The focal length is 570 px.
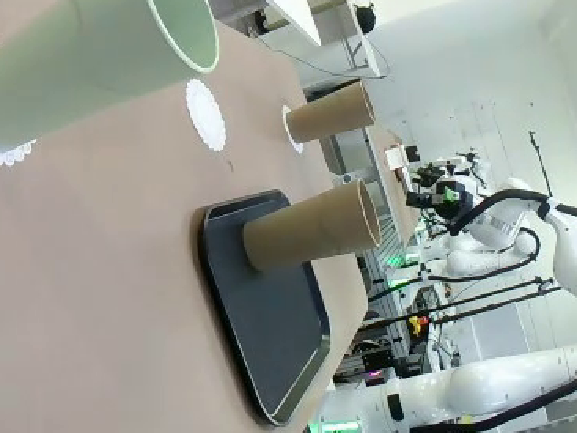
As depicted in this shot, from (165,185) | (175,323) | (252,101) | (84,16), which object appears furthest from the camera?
(252,101)

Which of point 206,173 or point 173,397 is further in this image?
point 206,173

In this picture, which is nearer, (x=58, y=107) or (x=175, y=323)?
(x=58, y=107)

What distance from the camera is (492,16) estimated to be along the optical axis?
4601 mm

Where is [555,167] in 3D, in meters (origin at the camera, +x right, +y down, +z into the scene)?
(2.394, -0.479, 4.753)

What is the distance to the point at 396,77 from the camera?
516.7 cm

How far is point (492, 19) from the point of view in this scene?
15.297ft

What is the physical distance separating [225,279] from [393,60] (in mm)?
4842

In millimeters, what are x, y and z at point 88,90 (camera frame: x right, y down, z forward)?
(-112, -72, 303)

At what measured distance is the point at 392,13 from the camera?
14.789 ft

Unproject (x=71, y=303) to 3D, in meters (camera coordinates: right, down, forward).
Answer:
(-0.154, 0.058, 0.380)

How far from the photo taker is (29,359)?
0.321 meters

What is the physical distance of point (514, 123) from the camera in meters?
4.866

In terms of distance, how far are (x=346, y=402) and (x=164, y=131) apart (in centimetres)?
79.0

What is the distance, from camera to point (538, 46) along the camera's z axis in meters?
4.765

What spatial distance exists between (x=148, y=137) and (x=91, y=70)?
283mm

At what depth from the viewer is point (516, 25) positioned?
4786mm

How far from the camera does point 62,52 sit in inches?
11.40

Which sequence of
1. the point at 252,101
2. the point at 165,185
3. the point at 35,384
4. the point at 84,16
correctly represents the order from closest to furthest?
the point at 84,16 → the point at 35,384 → the point at 165,185 → the point at 252,101

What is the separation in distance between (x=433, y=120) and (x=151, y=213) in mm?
4843

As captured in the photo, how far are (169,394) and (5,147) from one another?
24.4cm

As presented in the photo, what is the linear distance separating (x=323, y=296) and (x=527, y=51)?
4.658 m

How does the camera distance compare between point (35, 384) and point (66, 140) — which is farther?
point (66, 140)
